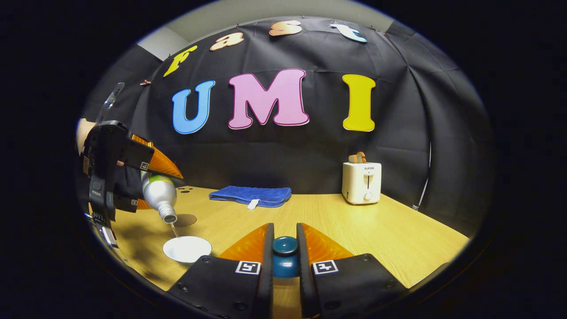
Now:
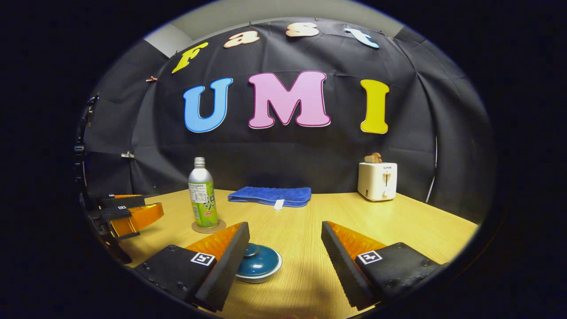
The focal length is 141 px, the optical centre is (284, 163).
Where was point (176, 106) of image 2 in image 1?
[166, 109]
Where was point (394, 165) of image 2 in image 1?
[378, 165]
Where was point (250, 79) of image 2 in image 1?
[231, 80]
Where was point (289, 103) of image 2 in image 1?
[267, 103]
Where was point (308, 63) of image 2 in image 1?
[288, 61]
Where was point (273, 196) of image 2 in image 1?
[250, 195]
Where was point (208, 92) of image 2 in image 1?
[193, 95]
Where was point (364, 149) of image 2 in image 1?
[348, 148]
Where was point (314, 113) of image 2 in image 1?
[292, 112]
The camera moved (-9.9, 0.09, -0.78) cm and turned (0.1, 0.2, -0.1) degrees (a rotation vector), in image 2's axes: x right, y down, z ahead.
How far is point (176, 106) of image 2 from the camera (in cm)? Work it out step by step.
Match in image 1: (166, 109)
Lens distortion: too large to triangulate
Depth ≈ 61.0 cm
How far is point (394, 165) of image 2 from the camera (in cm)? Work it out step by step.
Match in image 1: (378, 165)
Lens distortion: too large to triangulate
Depth ≈ 41.9 cm
